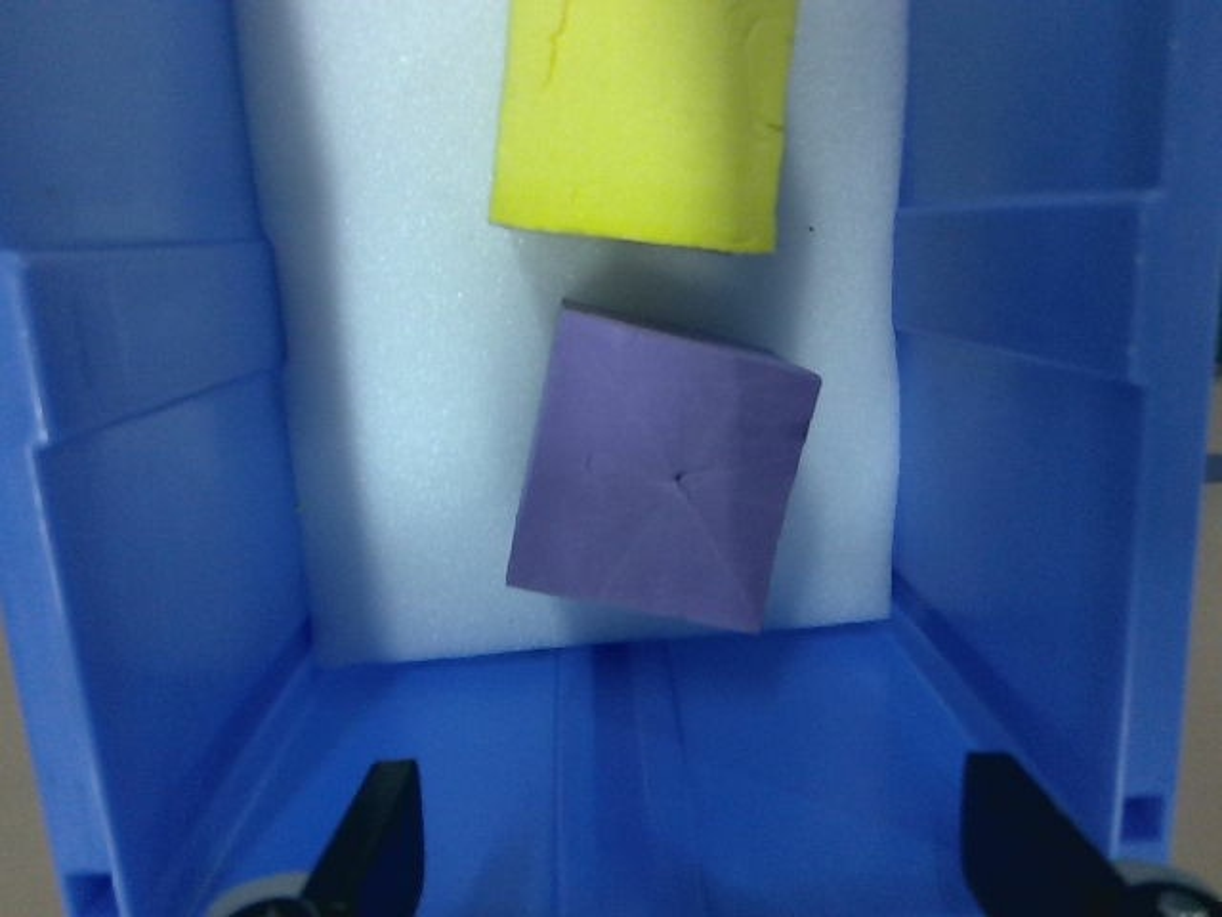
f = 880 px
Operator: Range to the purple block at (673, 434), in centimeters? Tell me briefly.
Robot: Seen from the camera, the purple block at (673, 434) lies at a depth of 19.1 centimeters.
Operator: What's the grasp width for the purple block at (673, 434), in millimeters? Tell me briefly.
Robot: The purple block at (673, 434) has a width of 56 millimeters.
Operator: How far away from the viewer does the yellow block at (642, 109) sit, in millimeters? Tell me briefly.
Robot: In this image, the depth of the yellow block at (642, 109) is roughly 176 millimeters.
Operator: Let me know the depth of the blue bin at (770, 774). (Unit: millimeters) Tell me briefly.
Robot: The estimated depth of the blue bin at (770, 774) from the camera is 210 millimeters.
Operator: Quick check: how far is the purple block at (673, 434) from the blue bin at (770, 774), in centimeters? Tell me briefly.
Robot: From the purple block at (673, 434) to the blue bin at (770, 774) it is 8.6 centimeters.
